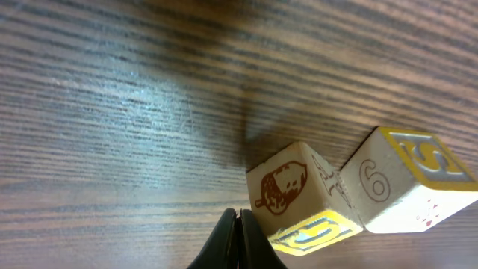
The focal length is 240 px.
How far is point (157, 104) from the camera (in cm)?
7.6
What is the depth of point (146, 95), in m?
0.073
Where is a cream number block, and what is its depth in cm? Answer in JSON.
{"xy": [408, 183], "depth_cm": 8.0}
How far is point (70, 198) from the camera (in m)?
0.105
